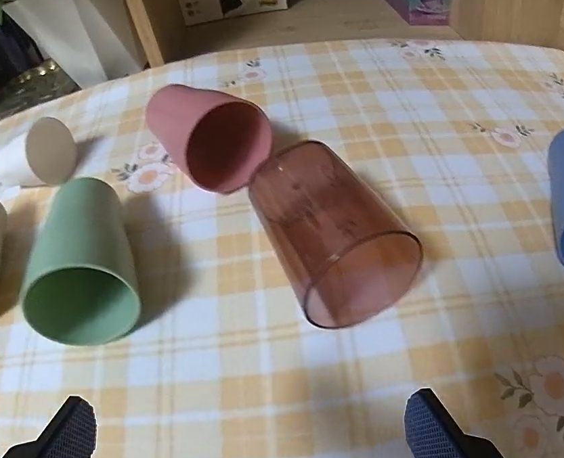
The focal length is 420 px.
Guess how far the spot at (321, 11) is from the lens. Measure in meters.

approximately 0.609 metres

Does the gap between the lens and the table at (321, 383) exceed 0.1 metres? Yes or no?

yes

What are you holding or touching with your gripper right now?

Nothing

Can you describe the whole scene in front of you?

Several cups lie on their sides on a yellow and white checked tablecloth with a floral pattern. They include a green one, an opaque pink one and a see-through reddish-brown one, with a pale one at the left and part of a blue object at the right edge. Some wooden furniture and other items are visible in the background.

From the viewpoint of this shot, is the white cup at (37, 157) under 0.76 metres away? Yes or no?

yes

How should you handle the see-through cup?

Grip it gently around its sides, taking care not to squeeze too hard or knock the cup touching it.

